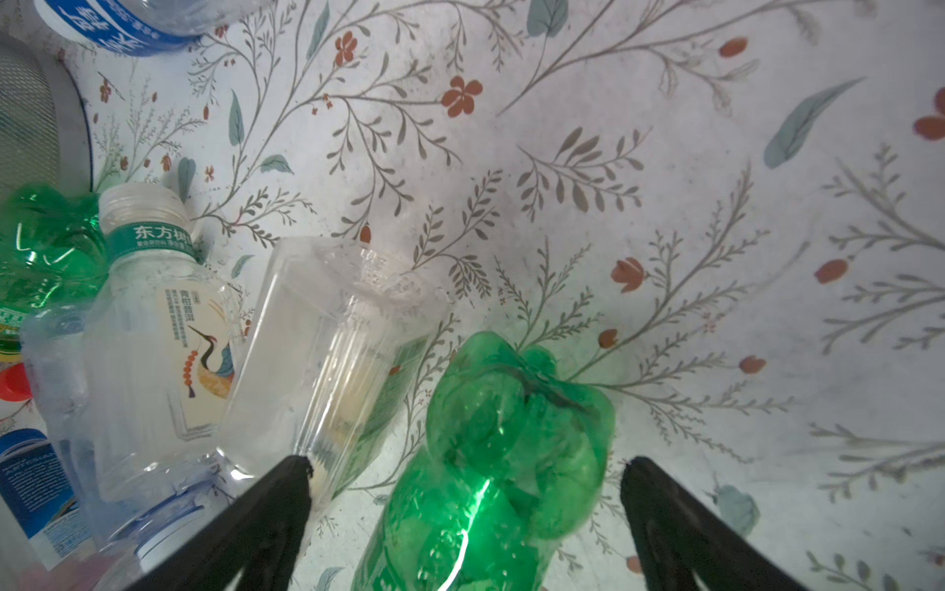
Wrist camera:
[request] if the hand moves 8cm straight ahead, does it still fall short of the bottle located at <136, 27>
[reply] yes
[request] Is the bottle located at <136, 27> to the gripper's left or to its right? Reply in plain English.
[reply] Left, I think.
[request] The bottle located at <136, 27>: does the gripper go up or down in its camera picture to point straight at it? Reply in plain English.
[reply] Needs to go up.
